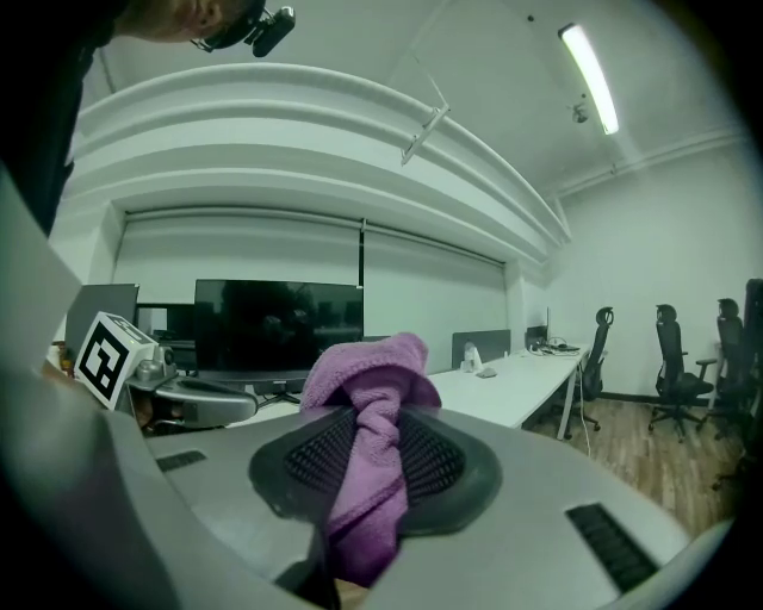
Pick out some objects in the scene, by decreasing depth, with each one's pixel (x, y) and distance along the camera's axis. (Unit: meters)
1. black computer monitor: [534, 335], 1.704 m
2. black computer monitor: [492, 344], 1.265 m
3. black computer monitor: [253, 331], 0.533 m

